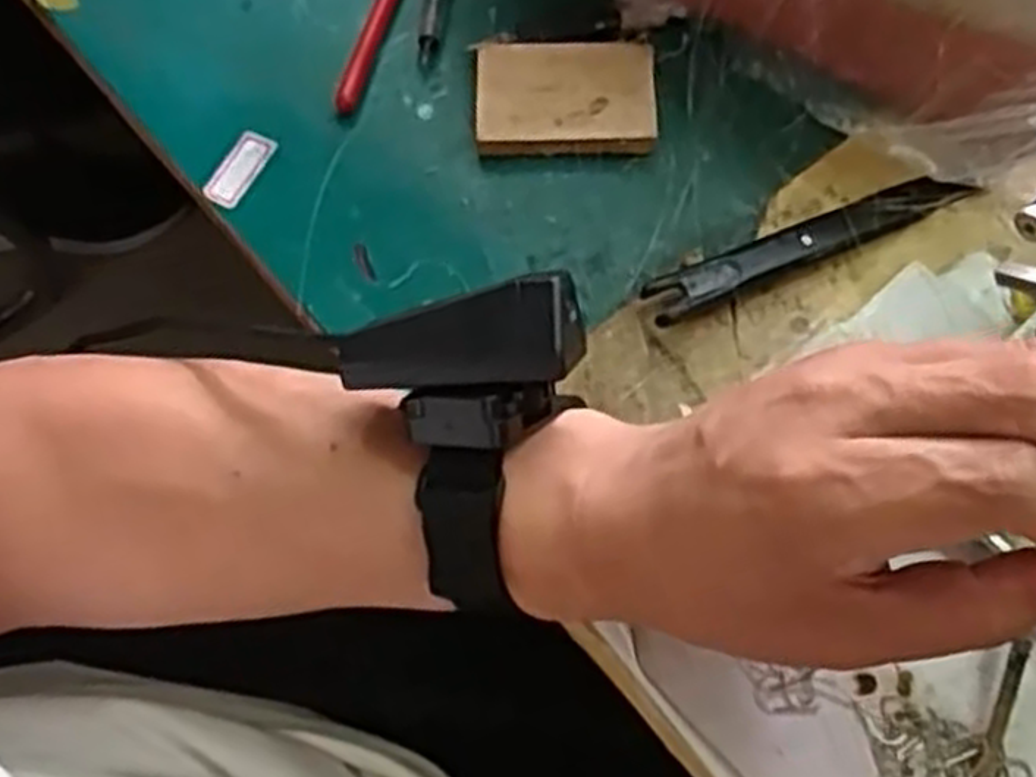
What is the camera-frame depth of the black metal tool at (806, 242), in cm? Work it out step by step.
Edge pixels: (648, 310), (960, 182)
True span across the line of sight ≈ 13.1 cm
Span in the image = √((960 − 648)² + (310 − 182)²) = 337 px
Focal length ≈ 1120 px
Depth = focal length × true span ÷ span in the image = 1120 × 13.1 ÷ 337 = 43.5 cm
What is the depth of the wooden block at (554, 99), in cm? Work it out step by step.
Edge pixels: (473, 102), (657, 100)
True span across the line of sight ≈ 7.5 cm
Span in the image = √((657 − 473)² + (102 − 100)²) = 184 px
Depth = focal length × true span ÷ span in the image = 1120 × 7.5 ÷ 184 = 45.7 cm
